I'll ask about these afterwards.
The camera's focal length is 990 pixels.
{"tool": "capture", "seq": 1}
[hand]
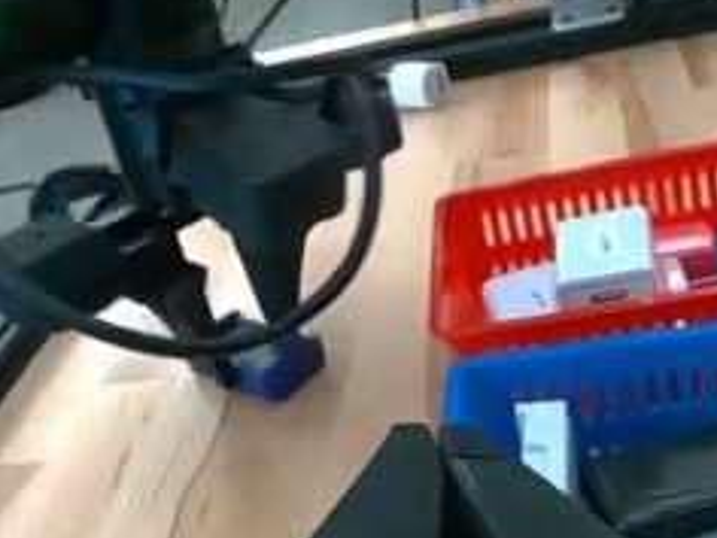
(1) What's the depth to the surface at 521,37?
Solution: Approx. 0.704 m
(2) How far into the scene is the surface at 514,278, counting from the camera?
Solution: Approx. 0.407 m
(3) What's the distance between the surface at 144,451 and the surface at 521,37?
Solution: Approx. 0.425 m
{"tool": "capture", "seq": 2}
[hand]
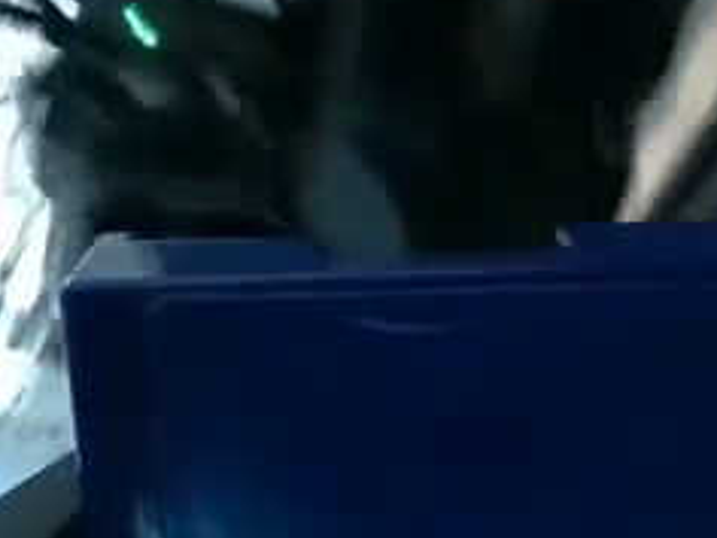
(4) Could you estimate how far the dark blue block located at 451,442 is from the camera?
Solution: Approx. 0.079 m
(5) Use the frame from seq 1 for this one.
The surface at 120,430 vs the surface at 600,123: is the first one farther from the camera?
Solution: No
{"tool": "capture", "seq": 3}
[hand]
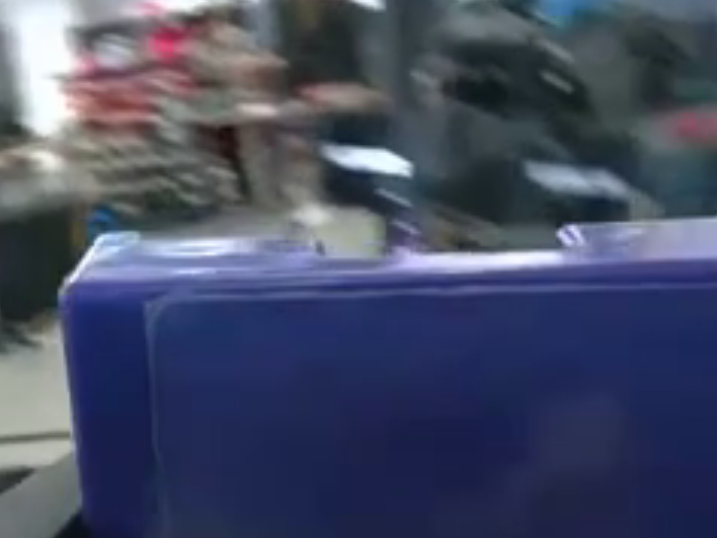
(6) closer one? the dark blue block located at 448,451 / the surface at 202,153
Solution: The dark blue block located at 448,451
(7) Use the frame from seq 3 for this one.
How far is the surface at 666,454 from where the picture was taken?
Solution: Approx. 0.086 m
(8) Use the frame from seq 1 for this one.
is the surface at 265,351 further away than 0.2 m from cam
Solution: Yes
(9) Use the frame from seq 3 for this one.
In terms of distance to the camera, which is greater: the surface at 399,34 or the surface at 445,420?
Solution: The surface at 399,34
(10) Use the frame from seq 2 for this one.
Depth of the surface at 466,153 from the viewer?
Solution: Approx. 0.169 m
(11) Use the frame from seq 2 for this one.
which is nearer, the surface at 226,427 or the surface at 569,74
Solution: The surface at 226,427
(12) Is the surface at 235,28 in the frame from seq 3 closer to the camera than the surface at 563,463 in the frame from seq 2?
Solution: No
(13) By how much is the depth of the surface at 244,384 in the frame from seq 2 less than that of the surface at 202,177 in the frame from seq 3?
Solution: 5.045 m
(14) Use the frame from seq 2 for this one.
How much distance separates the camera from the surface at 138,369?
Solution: Approx. 0.076 m
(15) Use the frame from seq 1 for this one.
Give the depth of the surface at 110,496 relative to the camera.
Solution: Approx. 0.401 m
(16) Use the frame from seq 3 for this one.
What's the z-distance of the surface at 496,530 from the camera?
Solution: Approx. 0.088 m
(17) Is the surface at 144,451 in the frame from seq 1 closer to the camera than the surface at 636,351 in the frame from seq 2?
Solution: No
